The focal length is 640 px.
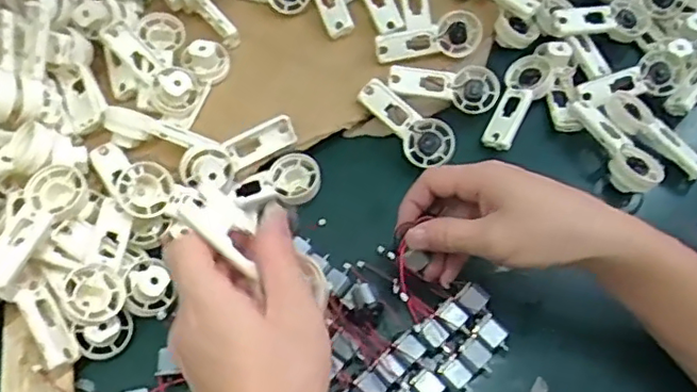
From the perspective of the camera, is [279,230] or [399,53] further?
[399,53]

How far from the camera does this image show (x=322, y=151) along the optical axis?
20.36 inches

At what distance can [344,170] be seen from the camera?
522 mm

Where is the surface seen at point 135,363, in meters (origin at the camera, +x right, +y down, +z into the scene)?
(-0.146, 0.115, 0.438)

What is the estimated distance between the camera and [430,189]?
42.6 cm

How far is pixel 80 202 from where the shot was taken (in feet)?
1.475

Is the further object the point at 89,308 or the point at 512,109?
the point at 512,109

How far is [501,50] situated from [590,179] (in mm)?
145

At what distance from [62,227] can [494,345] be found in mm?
315

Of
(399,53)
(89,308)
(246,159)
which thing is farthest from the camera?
(399,53)

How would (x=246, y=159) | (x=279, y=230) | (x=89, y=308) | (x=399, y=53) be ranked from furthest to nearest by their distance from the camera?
(x=399, y=53) > (x=246, y=159) > (x=89, y=308) > (x=279, y=230)

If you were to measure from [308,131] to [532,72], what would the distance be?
0.655 feet

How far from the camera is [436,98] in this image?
21.17 inches

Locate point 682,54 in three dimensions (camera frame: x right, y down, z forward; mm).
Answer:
(298, -126, 567)

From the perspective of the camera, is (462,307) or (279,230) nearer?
(279,230)

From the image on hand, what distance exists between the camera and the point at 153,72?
1.706 feet

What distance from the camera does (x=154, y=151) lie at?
1.628ft

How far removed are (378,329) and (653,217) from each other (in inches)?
9.64

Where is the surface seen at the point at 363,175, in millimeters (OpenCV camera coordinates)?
(12, -17, 524)

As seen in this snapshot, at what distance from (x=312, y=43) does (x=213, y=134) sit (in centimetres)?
12.6

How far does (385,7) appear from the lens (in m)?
0.572

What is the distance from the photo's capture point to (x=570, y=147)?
547 mm

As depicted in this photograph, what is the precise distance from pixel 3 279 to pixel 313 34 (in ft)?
1.053
